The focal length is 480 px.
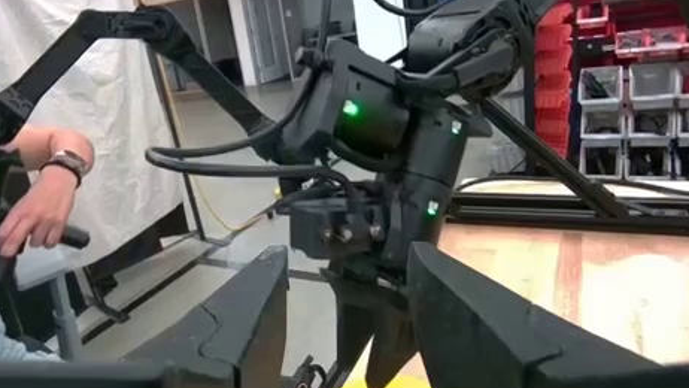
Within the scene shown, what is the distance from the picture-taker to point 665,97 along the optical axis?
78.77 inches

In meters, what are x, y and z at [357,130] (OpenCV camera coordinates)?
(0.007, -0.039, 0.303)

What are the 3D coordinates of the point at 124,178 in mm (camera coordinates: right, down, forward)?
(-1068, -75, 2252)

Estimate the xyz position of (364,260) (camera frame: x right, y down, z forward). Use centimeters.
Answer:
(1.2, 4.3, 31.7)

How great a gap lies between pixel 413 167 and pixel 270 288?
0.245 m

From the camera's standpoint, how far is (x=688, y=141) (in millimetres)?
1995

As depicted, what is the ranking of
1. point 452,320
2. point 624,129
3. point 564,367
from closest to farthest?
point 564,367 → point 452,320 → point 624,129

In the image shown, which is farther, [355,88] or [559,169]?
[559,169]

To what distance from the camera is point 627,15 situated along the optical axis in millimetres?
2095

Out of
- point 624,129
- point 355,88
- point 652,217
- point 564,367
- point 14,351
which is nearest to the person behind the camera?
point 564,367

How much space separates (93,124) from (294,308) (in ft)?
3.968

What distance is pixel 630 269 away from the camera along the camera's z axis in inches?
22.14

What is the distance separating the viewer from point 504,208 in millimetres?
710

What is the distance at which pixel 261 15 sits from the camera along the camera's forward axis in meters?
4.946

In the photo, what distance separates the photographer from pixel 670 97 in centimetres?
199.3

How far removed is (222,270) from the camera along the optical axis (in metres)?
2.466

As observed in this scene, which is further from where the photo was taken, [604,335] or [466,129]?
[604,335]

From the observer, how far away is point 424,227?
1.037 feet

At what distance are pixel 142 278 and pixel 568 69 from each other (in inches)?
91.94

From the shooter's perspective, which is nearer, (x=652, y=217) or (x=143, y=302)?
(x=652, y=217)

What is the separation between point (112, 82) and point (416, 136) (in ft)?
7.229

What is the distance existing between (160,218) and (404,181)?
2480mm

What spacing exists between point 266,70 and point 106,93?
10.265 ft
